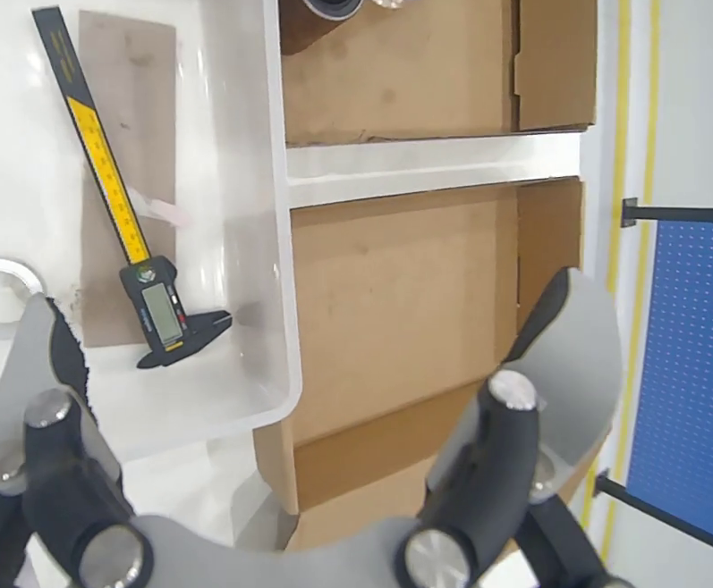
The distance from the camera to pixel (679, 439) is 89.1 inches.
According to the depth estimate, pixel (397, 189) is 15.1 inches from the camera.
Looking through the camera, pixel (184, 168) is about 10.9 inches away.
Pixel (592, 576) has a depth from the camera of 3.0 inches.
